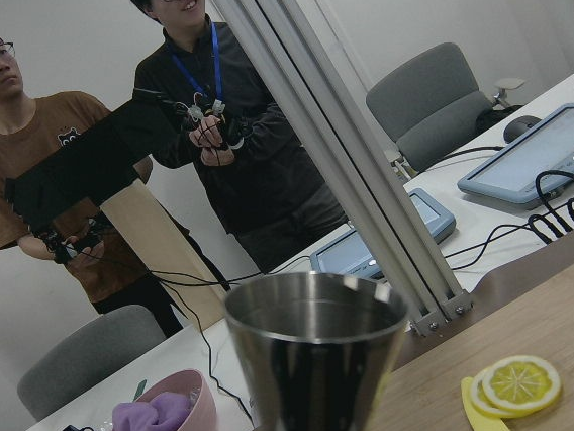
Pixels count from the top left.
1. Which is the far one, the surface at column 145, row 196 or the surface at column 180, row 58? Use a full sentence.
Ranking the surface at column 145, row 196 and the surface at column 180, row 58 by depth, the farther comes out as the surface at column 180, row 58.
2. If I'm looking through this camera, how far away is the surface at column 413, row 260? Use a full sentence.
In camera coordinates, the surface at column 413, row 260 has a depth of 0.50 metres.
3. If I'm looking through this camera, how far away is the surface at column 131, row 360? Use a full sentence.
The range from the camera to the surface at column 131, row 360 is 1.30 metres.
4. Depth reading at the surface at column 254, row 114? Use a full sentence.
The photo places the surface at column 254, row 114 at a depth of 1.37 metres.
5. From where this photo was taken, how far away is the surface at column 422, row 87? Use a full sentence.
The surface at column 422, row 87 lies at roughly 2.02 metres from the camera.
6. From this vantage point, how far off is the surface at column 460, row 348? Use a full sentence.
The camera's distance to the surface at column 460, row 348 comes out to 0.46 metres.
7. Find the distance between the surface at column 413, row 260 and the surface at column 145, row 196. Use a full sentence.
The direct distance between the surface at column 413, row 260 and the surface at column 145, row 196 works out to 0.77 metres.
